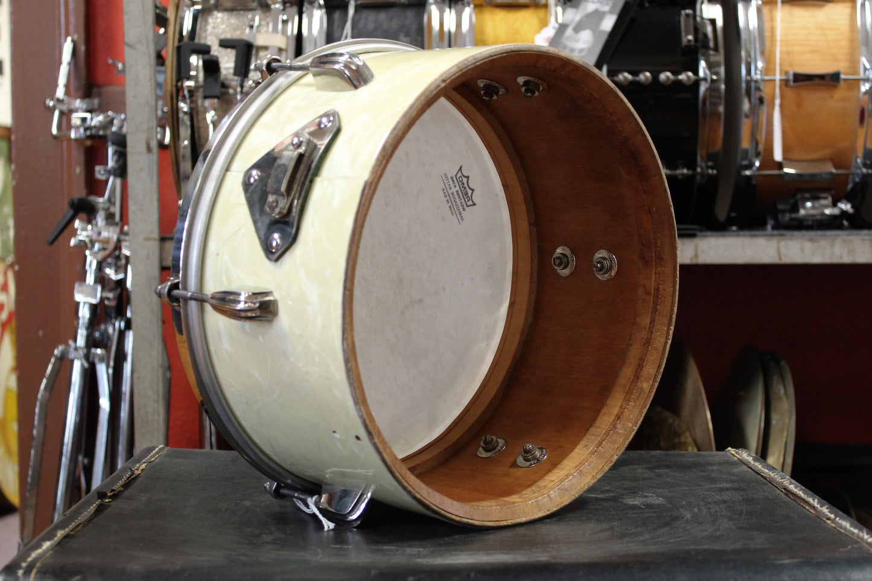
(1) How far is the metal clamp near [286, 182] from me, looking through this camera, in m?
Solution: It's 0.679 m away.
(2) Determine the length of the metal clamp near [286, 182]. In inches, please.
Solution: My estimate is 4.1 in.
